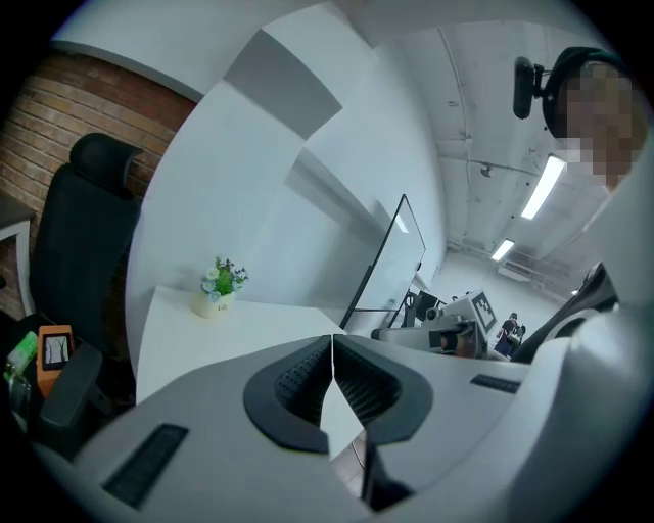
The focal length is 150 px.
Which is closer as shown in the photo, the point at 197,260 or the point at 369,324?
the point at 197,260

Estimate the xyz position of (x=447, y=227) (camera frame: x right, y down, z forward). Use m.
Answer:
(3.129, -0.875, 3.464)

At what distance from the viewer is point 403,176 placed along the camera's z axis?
1237 mm

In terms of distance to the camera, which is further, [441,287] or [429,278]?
[441,287]

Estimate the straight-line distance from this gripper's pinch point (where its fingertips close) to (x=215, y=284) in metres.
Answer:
0.406

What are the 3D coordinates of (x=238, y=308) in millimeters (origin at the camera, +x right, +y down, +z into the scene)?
(-344, 187, 526)

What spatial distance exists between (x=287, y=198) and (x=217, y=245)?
45.2 cm

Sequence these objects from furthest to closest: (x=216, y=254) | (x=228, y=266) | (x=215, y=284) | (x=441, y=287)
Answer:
(x=441, y=287)
(x=216, y=254)
(x=228, y=266)
(x=215, y=284)

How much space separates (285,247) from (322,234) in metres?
0.274

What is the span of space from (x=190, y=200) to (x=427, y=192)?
93.91 inches

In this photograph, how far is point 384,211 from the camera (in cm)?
117.5

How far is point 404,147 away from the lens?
1124 mm

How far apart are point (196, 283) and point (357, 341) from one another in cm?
61.2

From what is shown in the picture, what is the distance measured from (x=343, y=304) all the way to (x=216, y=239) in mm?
1256

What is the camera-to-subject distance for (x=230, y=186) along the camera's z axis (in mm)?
444

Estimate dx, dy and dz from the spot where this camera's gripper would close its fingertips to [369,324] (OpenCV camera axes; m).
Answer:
(0.581, 0.883, 2.003)

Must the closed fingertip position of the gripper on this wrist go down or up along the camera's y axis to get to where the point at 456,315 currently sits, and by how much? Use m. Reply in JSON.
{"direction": "down", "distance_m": 0.023}

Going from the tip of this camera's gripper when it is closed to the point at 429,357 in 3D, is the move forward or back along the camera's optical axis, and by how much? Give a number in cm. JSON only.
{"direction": "back", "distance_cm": 5.1}

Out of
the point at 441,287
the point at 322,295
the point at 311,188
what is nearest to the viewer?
the point at 311,188

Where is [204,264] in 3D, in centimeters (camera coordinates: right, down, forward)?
(-43.9, 1.4, 46.0)

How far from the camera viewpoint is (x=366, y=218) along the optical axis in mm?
1187

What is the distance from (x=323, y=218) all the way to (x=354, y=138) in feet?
1.713

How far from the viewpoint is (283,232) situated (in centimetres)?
83.3

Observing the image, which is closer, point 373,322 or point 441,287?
point 373,322

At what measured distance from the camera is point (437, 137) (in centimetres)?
145.2

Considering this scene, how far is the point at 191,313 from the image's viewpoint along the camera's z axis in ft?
1.167

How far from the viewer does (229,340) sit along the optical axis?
1.165 ft
